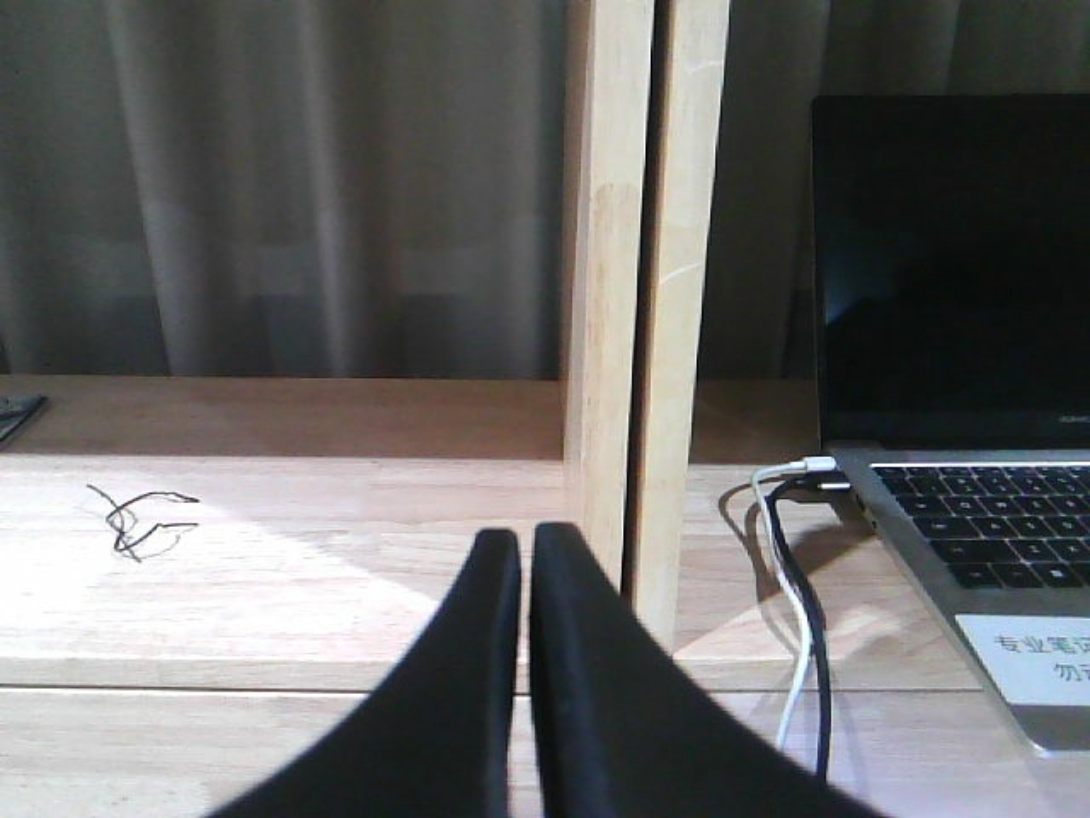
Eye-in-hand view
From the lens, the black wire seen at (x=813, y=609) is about 380 millimetres away.
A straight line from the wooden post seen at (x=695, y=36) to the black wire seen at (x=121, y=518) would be 360 millimetres long.
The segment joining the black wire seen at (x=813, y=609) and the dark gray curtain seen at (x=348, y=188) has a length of 453 millimetres.
